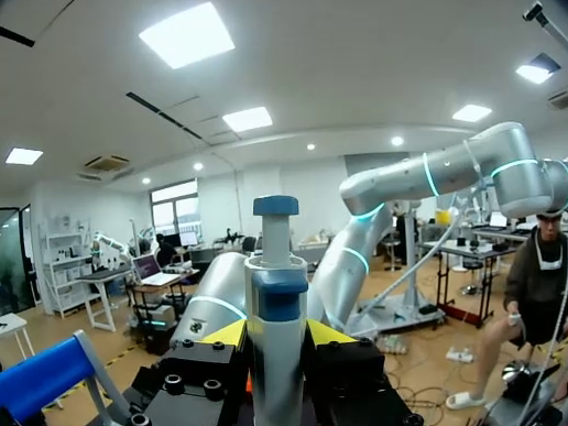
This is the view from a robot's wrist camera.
What is the true 3D distance from point (167, 57) to point (410, 79)?
a: 2.6 m
b: 1.5 m
c: 0.9 m
d: 4.5 m
a
How far back from the lens is point (200, 78)?
a: 0.9 m
b: 1.9 m
c: 0.4 m
b
In this photo, does point (132, 155) lie less than 7 m from the point the shot was taken from?
a: No
b: Yes
b
Need the camera-distance difference: point (410, 79) minus point (167, 57).
a: 1.5 m
b: 3.1 m
c: 0.8 m
d: 0.4 m
c
